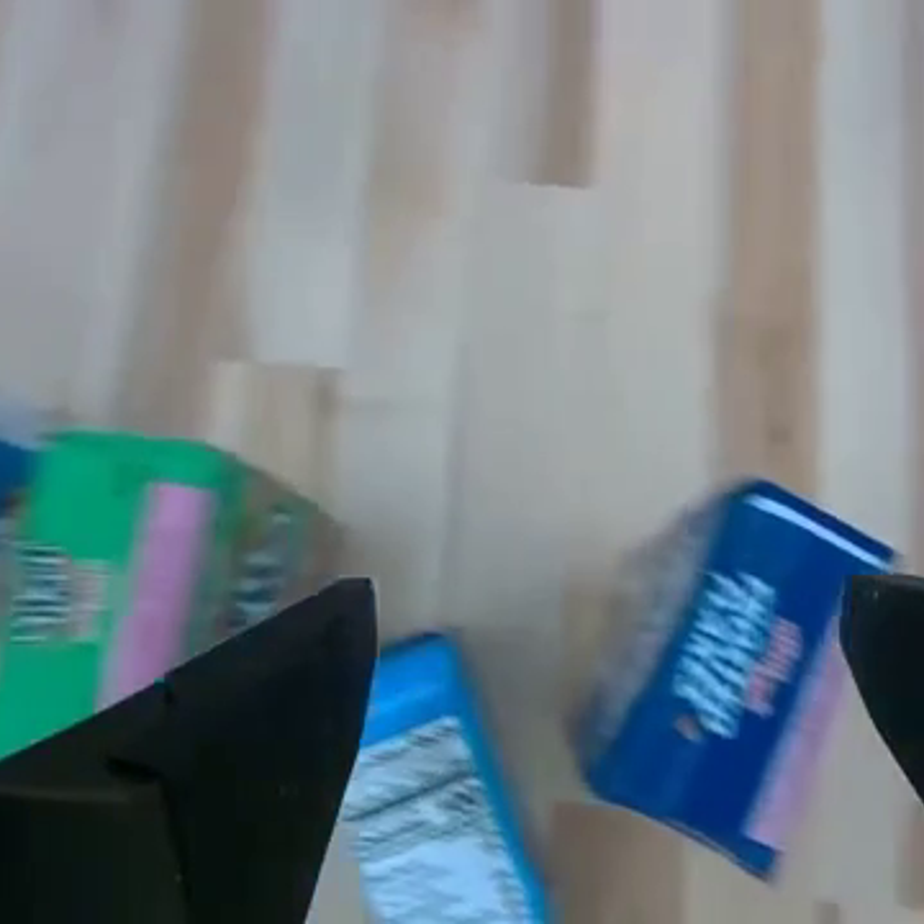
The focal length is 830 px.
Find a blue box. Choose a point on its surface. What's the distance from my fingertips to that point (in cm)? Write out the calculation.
Where the fingertips would meet: pixel (608, 615), depth ≈ 11.0 cm
Blue box: pixel (732, 673), depth ≈ 16.9 cm
Ahead = object depth − fingertip depth = 16.9 − 11.0 = 5.9 cm
Right of the fingertips ≈ 3.1 cm
Down from the fingertips ≈ 2.2 cm
Straight-line distance = √(ahead² + right² + down²) = √(5.9² + 3.1² + 2.2²) = 7.0 cm
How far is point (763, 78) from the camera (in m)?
0.343
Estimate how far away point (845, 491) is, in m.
0.307
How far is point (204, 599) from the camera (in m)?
0.182
